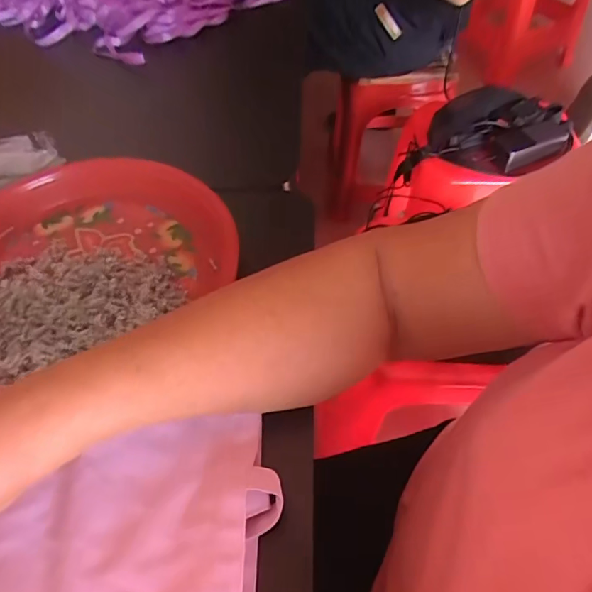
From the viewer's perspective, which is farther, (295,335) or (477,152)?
(477,152)

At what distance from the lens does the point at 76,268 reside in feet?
1.24

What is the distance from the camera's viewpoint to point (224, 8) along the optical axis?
0.61m

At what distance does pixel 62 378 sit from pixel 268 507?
5.24 inches

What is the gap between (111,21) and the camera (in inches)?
23.51

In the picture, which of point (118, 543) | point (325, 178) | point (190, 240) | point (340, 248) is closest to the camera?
point (118, 543)

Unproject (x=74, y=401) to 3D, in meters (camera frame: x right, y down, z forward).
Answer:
(-0.104, 0.049, 0.222)

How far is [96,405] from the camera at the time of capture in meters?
0.23

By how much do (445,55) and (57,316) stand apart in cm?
110.7

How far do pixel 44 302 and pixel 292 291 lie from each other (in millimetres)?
198

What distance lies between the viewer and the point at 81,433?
22.4 centimetres

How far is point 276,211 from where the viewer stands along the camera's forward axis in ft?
1.52

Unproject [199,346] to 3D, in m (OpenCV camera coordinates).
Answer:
(-0.052, 0.028, 0.259)

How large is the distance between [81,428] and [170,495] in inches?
3.18

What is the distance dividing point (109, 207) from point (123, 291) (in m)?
0.11

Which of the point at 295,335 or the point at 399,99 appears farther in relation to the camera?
the point at 399,99

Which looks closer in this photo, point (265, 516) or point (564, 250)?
point (564, 250)

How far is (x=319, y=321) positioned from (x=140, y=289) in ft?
0.53

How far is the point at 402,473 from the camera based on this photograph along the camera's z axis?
52.4 centimetres

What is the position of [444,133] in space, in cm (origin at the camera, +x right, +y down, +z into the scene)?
(28.4, -31.0, 90.8)

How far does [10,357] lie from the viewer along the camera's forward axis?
0.32 meters

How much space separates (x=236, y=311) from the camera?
0.27 meters

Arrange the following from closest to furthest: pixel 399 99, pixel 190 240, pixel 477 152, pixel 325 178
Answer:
pixel 190 240 → pixel 477 152 → pixel 399 99 → pixel 325 178
